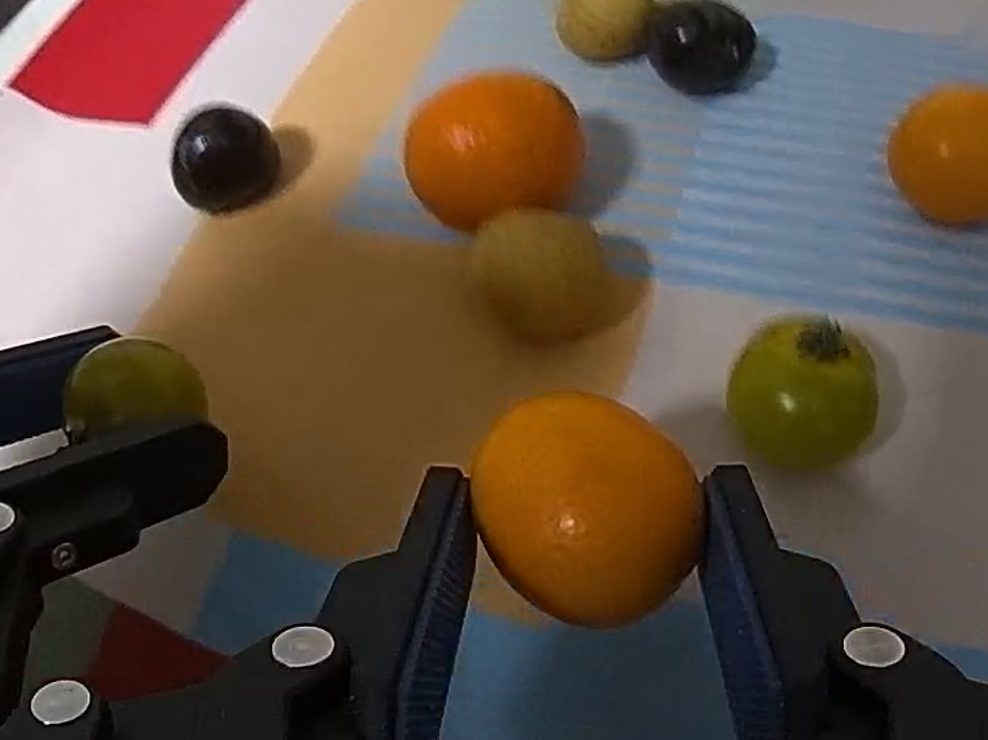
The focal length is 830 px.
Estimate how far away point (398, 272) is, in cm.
19.3
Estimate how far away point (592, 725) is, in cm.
12.9
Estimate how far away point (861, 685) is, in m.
0.069
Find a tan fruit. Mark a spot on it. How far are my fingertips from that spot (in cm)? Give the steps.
Where the fingertips would meet: at (592, 495), depth ≈ 12.9 cm
Tan fruit: at (539, 267), depth ≈ 16.1 cm
Ahead = object depth - fingertip depth = 16.1 - 12.9 = 3.2 cm
Right of the fingertips ≈ -1.0 cm
Down from the fingertips ≈ -3.6 cm
Straight-line distance = √(ahead² + right² + down²) = √(3.2² + (-1.0)² + (-3.6)²) = 4.9 cm
